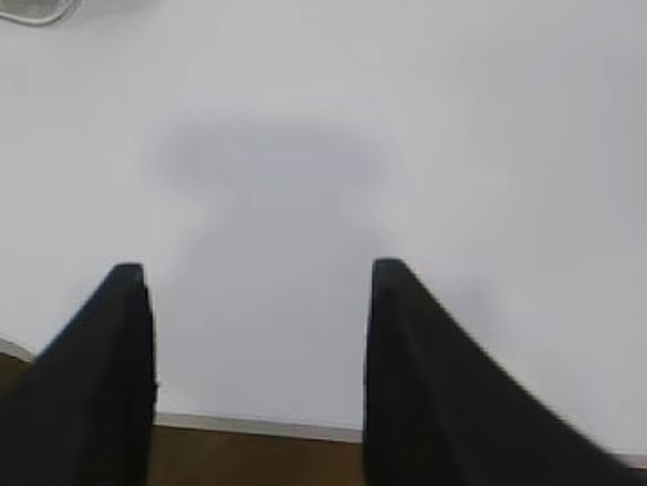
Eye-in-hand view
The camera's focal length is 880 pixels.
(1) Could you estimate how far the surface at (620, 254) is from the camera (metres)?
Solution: Approximately 0.402 metres.
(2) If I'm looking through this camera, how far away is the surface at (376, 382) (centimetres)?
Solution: The depth is 11.2 centimetres.
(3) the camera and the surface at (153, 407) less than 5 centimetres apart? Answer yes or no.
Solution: no
